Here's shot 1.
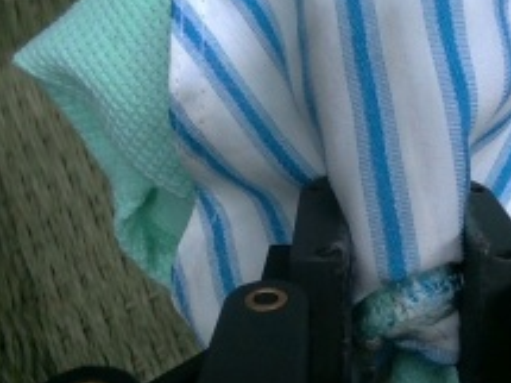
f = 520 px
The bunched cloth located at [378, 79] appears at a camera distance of 8.1 cm.
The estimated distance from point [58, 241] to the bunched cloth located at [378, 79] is 22.2 cm.
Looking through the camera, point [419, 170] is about 8.1 cm away.
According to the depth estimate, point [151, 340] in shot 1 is 24.4 cm from the camera.
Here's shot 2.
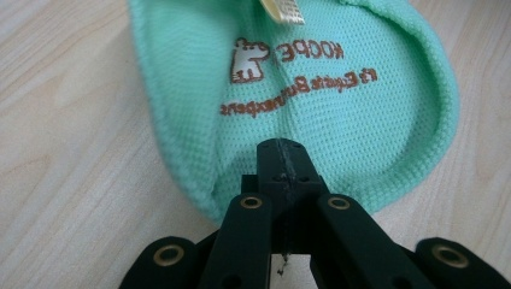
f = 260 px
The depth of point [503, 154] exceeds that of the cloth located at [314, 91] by 2.6 cm.
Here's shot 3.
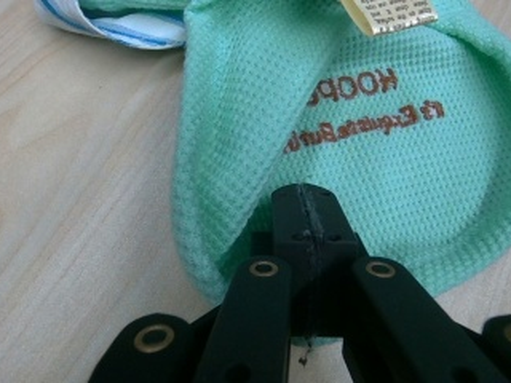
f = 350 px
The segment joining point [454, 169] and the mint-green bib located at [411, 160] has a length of 1.6 cm.
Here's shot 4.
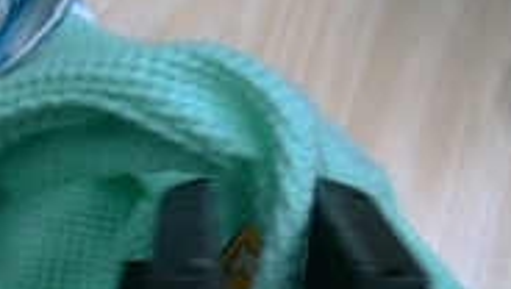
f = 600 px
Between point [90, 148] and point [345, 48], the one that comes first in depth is point [90, 148].
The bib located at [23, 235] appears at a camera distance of 12.7 cm.
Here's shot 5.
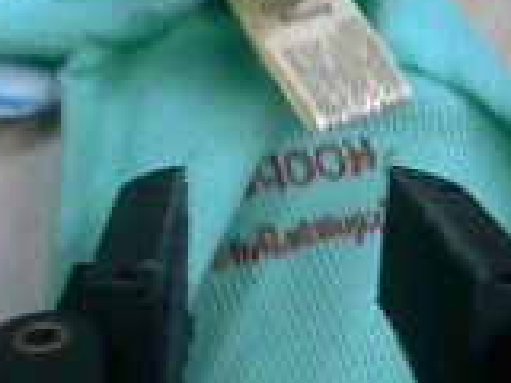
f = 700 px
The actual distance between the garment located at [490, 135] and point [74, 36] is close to 10.8 cm.
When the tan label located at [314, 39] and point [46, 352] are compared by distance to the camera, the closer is point [46, 352].
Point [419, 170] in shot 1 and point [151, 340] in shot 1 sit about 19.2 cm from each other.
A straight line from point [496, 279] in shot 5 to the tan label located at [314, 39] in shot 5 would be 7.5 cm long.
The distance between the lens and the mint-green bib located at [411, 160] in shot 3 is 12.1 cm.
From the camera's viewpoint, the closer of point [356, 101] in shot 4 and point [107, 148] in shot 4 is point [107, 148] in shot 4.
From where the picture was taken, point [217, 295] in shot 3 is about 8.7 cm away.
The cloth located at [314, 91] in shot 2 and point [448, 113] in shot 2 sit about 6.3 cm from each other.
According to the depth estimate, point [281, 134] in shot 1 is 9.7 cm from the camera.
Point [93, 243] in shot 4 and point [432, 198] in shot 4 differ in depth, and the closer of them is point [93, 243] in shot 4.
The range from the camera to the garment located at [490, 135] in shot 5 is 18.2 cm.
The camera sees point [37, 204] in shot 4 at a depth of 12.9 cm.
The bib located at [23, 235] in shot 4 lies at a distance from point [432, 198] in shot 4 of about 11.4 cm.
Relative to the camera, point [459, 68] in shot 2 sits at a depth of 14.0 cm.
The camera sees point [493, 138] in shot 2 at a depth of 13.0 cm.
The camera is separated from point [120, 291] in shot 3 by 10.7 cm.
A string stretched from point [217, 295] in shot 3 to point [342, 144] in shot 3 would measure 5.5 cm.
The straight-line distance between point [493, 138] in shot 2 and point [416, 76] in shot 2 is 5.4 cm.
